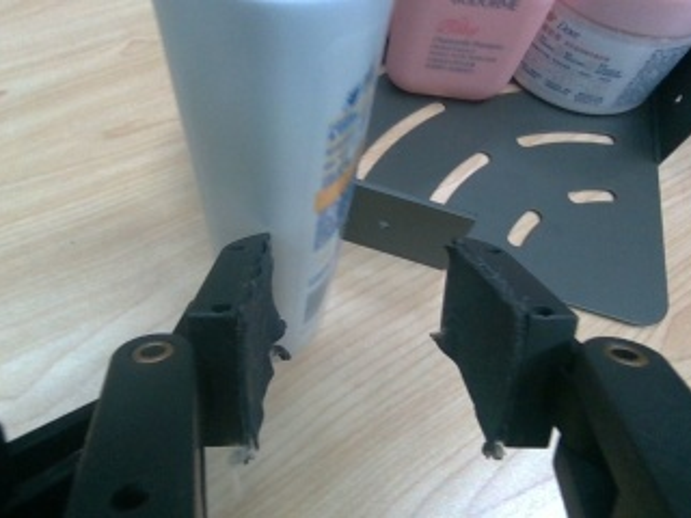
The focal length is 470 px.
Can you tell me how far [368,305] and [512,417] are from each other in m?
0.119

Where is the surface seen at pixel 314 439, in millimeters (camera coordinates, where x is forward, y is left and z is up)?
(170, 12, -66)

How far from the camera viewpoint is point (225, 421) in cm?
7.8

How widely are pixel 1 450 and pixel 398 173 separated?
204 millimetres

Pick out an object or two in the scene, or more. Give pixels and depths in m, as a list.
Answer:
- tray floor [592, 249]: 0.226 m
- pink bottle [463, 42]: 0.226 m

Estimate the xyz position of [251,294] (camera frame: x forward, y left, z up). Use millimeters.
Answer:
(80, 16, -6)

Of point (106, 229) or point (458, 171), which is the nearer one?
point (106, 229)

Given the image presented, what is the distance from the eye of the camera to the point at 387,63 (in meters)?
0.252

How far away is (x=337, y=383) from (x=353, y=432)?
0.019m

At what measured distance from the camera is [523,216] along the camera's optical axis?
23.2 centimetres

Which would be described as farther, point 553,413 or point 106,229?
point 106,229

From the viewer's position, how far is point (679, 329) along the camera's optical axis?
213mm

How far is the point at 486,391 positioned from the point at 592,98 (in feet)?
0.753

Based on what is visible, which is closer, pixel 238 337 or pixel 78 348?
pixel 238 337

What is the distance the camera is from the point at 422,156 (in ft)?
0.796

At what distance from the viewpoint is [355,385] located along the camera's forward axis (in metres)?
0.182

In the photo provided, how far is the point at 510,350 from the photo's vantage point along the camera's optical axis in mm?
80

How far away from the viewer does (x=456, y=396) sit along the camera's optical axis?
18.5 centimetres
